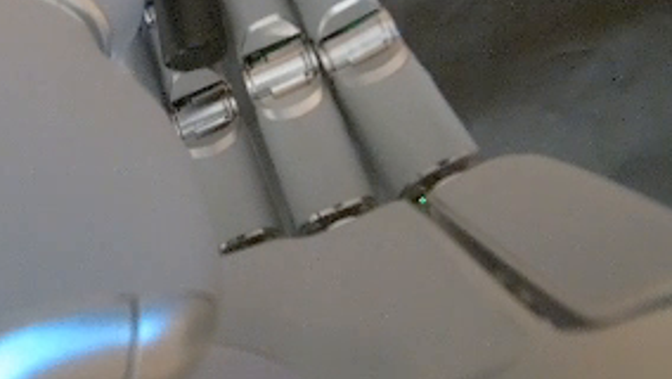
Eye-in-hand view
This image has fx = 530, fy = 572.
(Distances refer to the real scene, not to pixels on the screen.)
From pixel (540, 41) to pixel (611, 126) it is 0.094 m.
Pixel (592, 159) is at a depth of 0.580 m.
From the lens, pixel (540, 41) is about 0.590 m away.
The distance from the camera to pixel (561, 112) is 0.585 m.
Taking depth into account, pixel (561, 112) and pixel (592, 159) are 0.047 m apart.
